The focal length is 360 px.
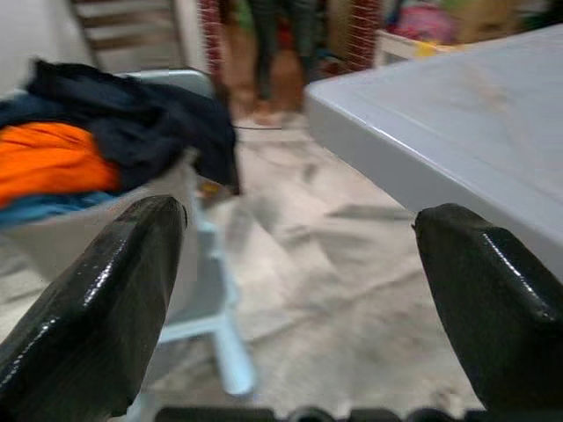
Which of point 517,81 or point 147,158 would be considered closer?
point 517,81

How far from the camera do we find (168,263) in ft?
0.29

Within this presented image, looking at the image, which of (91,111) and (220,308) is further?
(220,308)

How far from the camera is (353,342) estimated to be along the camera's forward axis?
36.56 inches

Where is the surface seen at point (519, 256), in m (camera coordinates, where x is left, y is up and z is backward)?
(-0.046, -0.009, -0.068)

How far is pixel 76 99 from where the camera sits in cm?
54.0

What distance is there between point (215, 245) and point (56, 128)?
404mm

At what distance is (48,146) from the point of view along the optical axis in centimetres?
47.6

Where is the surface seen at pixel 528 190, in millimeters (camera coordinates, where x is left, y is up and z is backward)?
(-143, 11, -206)

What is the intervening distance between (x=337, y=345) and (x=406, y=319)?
20.1 cm

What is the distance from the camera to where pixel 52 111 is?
529 mm

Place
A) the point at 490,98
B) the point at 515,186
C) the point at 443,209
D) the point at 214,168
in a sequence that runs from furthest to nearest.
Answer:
1. the point at 214,168
2. the point at 490,98
3. the point at 515,186
4. the point at 443,209

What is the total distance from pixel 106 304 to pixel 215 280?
68.6 cm

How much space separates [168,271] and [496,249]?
72mm

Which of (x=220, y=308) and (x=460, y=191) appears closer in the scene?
(x=460, y=191)

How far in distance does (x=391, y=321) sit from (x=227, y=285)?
0.48 metres

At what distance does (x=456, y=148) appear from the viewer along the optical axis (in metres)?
0.24

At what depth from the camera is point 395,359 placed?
0.87m

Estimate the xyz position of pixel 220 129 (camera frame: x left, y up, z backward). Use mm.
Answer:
(105, 137, -620)

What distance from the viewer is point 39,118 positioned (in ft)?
1.70

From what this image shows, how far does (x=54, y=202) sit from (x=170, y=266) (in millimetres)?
418

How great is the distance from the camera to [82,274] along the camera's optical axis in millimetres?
62

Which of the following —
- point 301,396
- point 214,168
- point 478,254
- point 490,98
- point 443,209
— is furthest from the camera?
point 301,396
